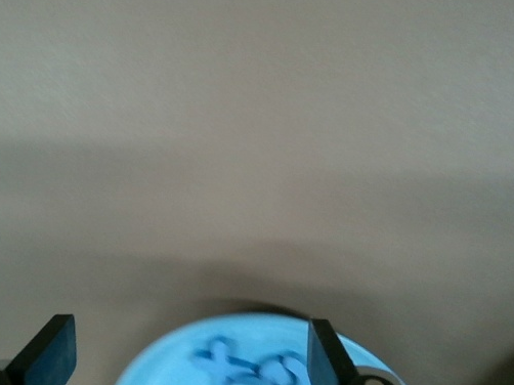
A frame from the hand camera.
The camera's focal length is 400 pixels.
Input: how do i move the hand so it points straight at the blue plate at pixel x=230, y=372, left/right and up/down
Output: Right: 2 cm, down: 6 cm
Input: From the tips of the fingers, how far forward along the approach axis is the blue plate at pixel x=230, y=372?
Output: 7 cm
